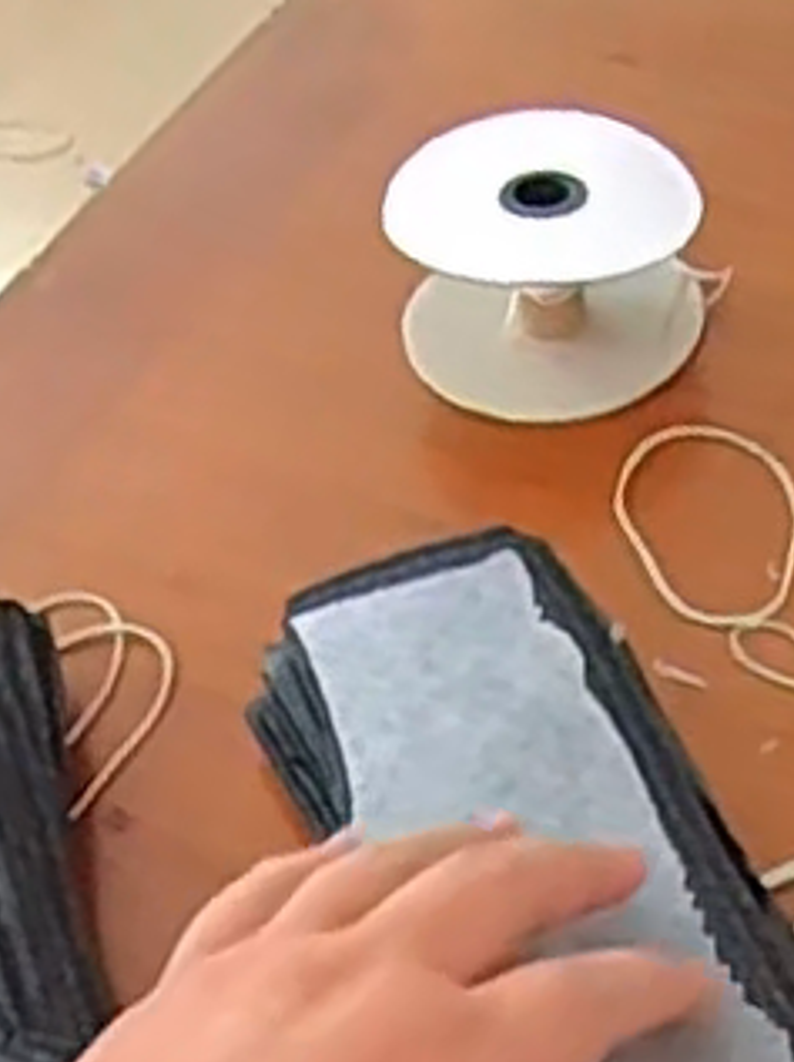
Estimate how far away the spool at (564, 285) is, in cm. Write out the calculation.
Edges: (379, 221), (703, 221)
True size ~ 10.9 cm
Size in pixels = 703 - 379 = 324 px
Focal length ~ 1890 px
Distance from the camera = focal length * true size / size in pixels = 1890 * 10.9 / 324 = 63.6 cm
